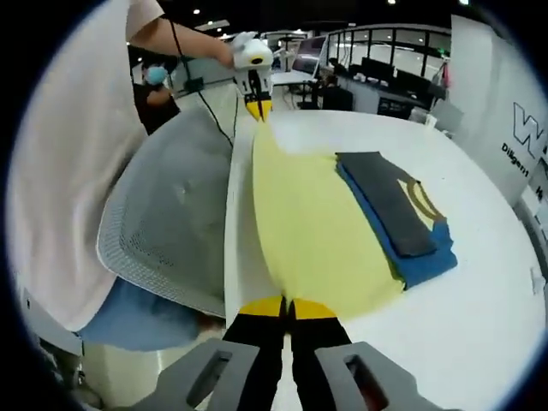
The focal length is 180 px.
Let me know the depth of the point at (378, 187).
(A) 53.0 cm (B) 34.7 cm (C) 81.0 cm
B
Estimate the distance that separates the point at (362, 176) and the point at (346, 102).
(A) 551.5 cm (B) 263.5 cm
B
what is distance of the point at (380, 199) to the camera
(A) 32.5 cm (B) 22.4 cm
A
I'd like the distance from the camera to the point at (201, 134).
(A) 34.9 cm (B) 162.4 cm (C) 75.2 cm
A
What's the distance to the point at (346, 102) from the camera position?
(A) 754.5 cm (B) 228.6 cm (C) 415.3 cm
B
